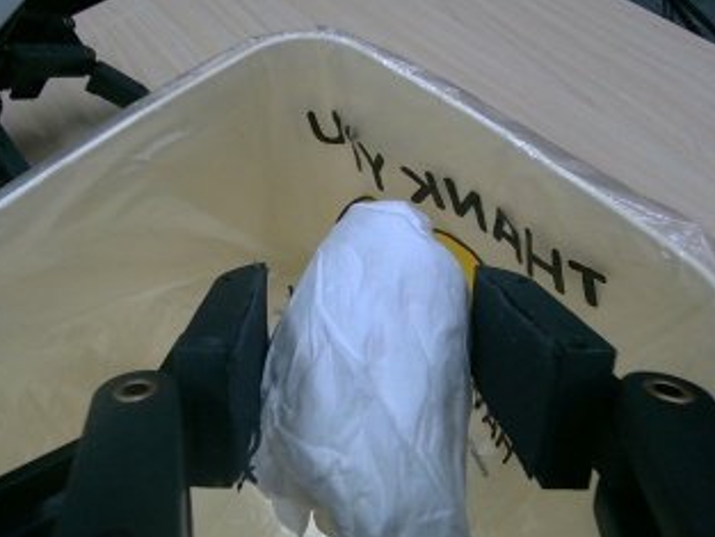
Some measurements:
The distance between the lens and the white paper wad @ (380, 348) is 86 mm.
In the depth comparison of point (430, 85) and point (327, 204), the closer one is point (430, 85).
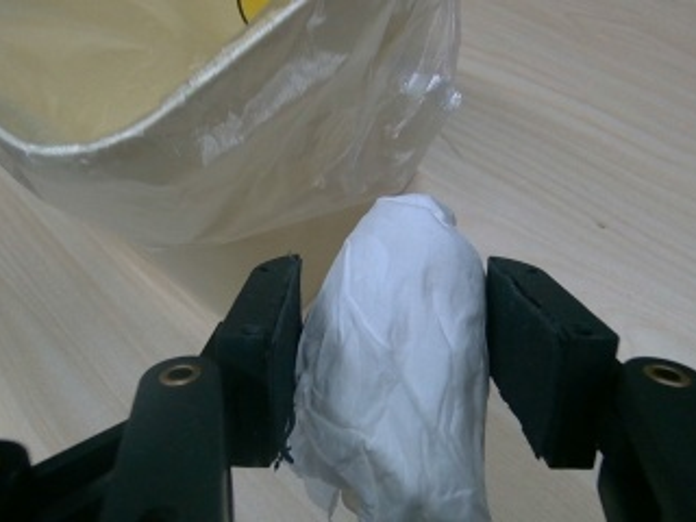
The distance between the lens and point (366, 457) is 79 mm.
In the depth comparison of point (466, 192) and the crumpled white paper wad @ (403, 349), the closer one is the crumpled white paper wad @ (403, 349).
